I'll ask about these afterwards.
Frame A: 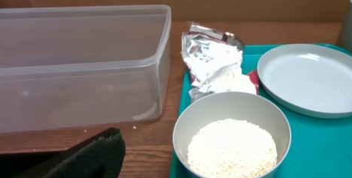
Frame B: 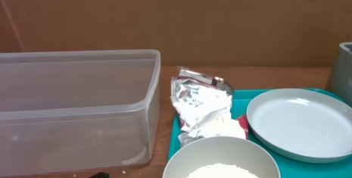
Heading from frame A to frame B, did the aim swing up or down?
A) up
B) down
A)
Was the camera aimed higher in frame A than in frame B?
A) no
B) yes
A)
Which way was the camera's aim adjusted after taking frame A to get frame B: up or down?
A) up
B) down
A)
